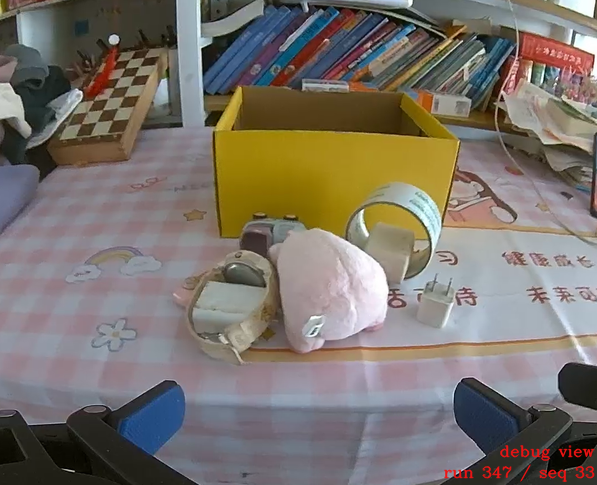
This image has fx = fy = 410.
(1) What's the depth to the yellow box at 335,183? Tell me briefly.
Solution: Close to 40.5 centimetres.
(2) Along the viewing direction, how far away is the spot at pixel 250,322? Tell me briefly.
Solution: The spot at pixel 250,322 sits about 29.3 centimetres away.
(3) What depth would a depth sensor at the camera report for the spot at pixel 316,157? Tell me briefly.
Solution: The depth is 38.9 centimetres.
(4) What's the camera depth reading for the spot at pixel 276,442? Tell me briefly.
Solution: 28.2 centimetres or so.
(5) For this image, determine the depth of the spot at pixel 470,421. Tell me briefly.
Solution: About 11.5 centimetres.
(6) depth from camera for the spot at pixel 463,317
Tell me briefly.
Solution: Maybe 34.2 centimetres.
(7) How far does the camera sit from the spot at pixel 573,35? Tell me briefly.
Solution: Around 84.7 centimetres.
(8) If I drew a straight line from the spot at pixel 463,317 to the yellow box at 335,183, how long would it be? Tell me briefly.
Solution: About 17.7 centimetres.
